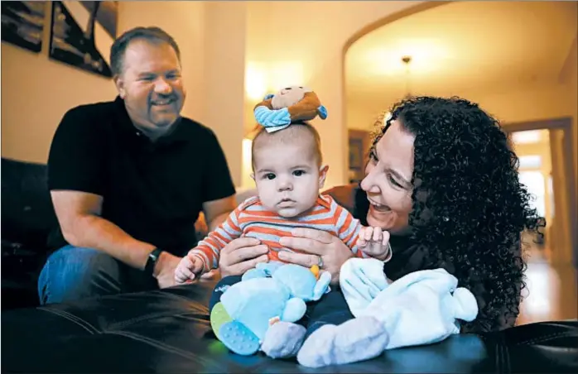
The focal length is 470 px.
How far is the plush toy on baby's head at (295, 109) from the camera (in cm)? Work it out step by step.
Opposite edges: (254, 116), (319, 99)
Physical size ~ 10.8 cm
Size in pixels = sqrt((319 - 254)**2 + (116 - 99)**2) = 67 px
Distance = focal length * physical size / size in pixels = 470 * 10.8 / 67 = 75.8 cm
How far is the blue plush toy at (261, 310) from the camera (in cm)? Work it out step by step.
Opposite edges: (218, 339), (315, 266)
Physical size ~ 16.7 cm
Size in pixels = sqrt((315 - 218)**2 + (339 - 266)**2) = 121 px
Distance = focal length * physical size / size in pixels = 470 * 16.7 / 121 = 64.9 cm
